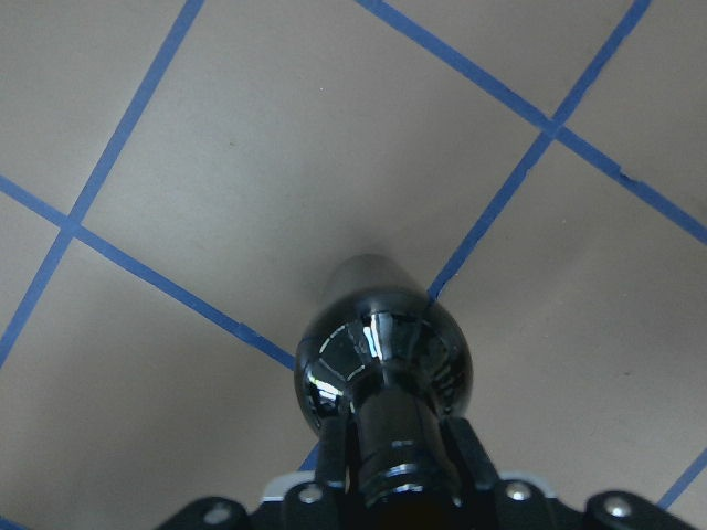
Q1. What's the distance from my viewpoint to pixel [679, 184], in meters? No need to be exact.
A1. It's 0.35 meters away.

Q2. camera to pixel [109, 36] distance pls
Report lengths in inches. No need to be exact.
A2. Somewhere near 13 inches.

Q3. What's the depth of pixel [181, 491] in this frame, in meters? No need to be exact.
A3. Roughly 0.40 meters from the viewpoint.

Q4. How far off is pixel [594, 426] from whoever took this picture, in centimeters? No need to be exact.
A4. It's roughly 38 centimeters from the lens.

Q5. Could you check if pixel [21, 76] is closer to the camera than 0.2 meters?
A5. Nope.

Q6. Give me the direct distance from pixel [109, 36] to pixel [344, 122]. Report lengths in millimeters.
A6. Close to 165 millimeters.

